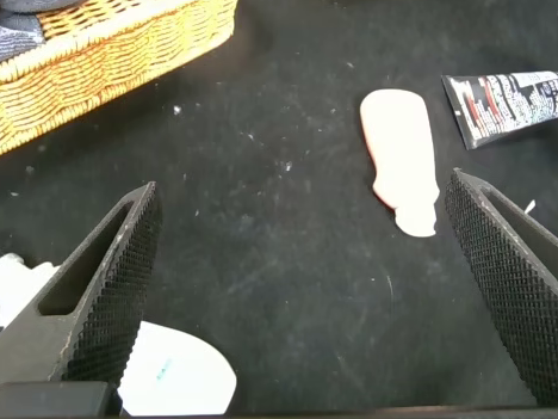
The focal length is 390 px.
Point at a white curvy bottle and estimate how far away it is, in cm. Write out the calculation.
Pixel: (392, 109)
Edges: (390, 89), (415, 235)
Apparent size = √((415 − 390)² + (235 − 89)²) = 148 px
True size ≈ 11.6 cm
Depth = focal length × true size ÷ apparent size = 390 × 11.6 ÷ 148 = 30.6 cm
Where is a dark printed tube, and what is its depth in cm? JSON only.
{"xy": [501, 103], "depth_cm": 34.8}
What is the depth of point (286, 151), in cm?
28.7
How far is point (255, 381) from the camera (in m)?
0.230
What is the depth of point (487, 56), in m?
0.392
